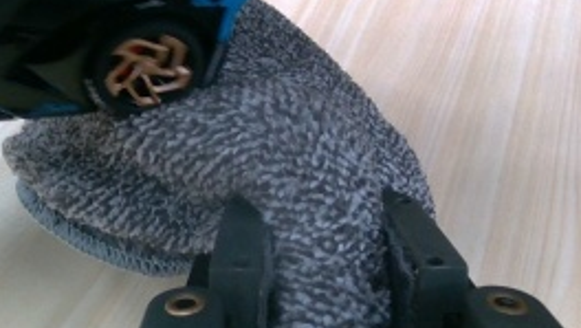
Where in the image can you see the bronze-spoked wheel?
(x=141, y=62)

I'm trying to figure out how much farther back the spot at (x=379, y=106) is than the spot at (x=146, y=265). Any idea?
4.2 inches

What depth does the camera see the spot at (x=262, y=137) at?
3.6 inches

